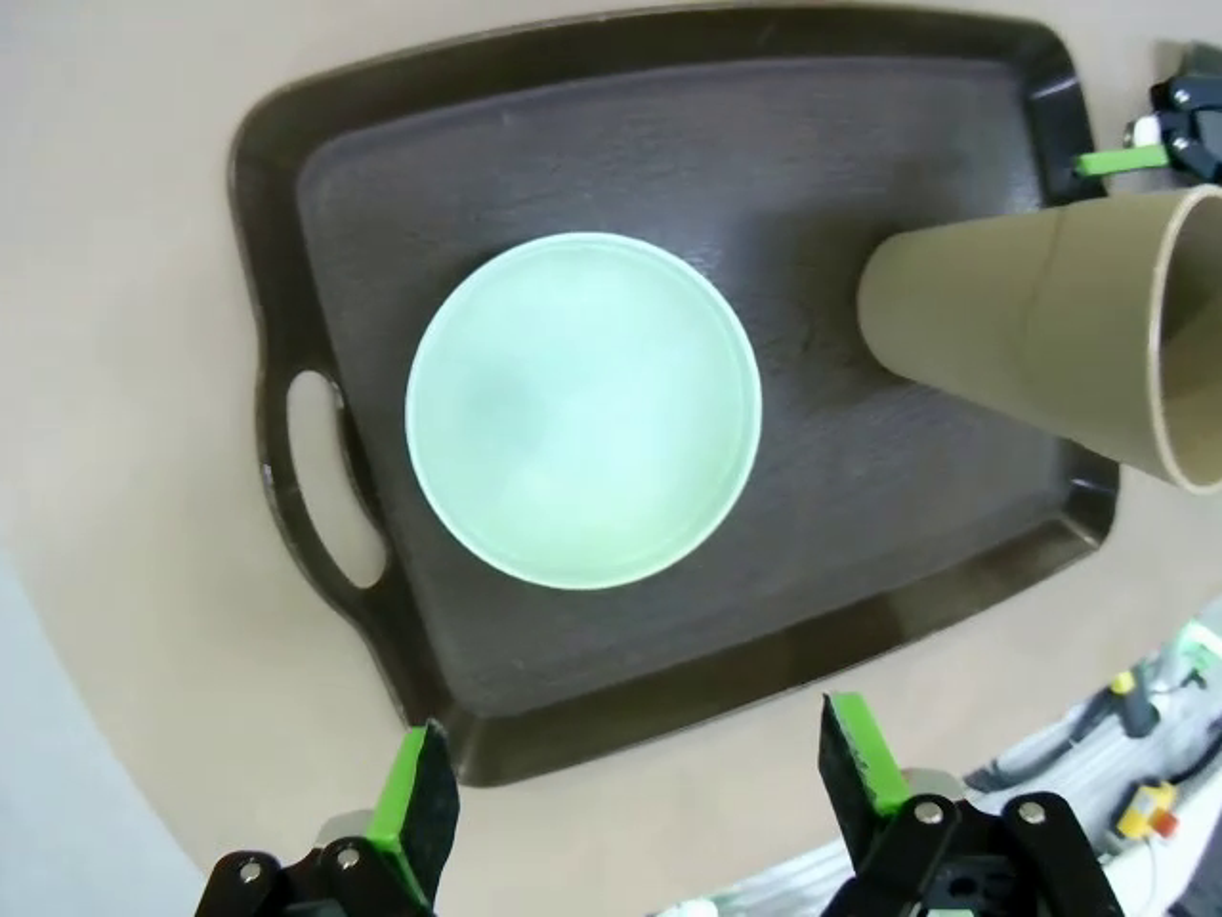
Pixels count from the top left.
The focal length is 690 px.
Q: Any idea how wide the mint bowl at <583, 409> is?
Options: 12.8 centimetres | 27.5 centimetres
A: 12.8 centimetres
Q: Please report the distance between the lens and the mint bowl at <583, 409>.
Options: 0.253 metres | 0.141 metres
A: 0.253 metres
